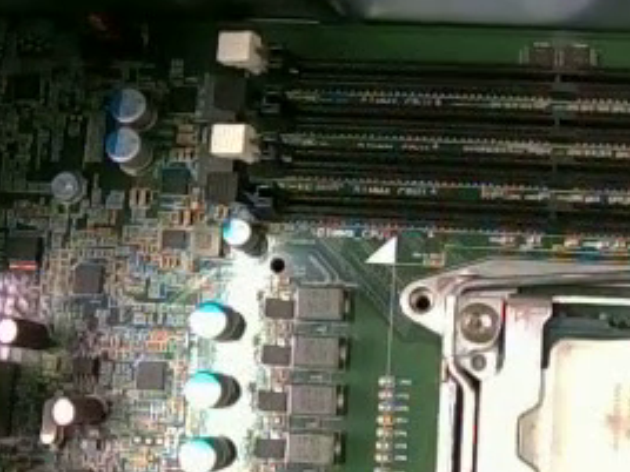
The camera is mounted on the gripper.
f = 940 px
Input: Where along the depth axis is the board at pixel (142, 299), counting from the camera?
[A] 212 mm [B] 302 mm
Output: A
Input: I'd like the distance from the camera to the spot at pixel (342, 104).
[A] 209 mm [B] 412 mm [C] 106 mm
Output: A
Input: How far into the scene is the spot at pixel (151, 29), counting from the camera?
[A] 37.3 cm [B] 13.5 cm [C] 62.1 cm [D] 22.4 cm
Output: D
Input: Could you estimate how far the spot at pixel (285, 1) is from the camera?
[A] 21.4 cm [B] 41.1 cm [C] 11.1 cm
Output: A
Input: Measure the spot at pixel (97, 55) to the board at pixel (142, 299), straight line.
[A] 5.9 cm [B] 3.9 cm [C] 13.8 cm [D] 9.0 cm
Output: A
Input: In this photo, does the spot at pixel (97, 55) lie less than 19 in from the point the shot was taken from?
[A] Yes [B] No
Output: A
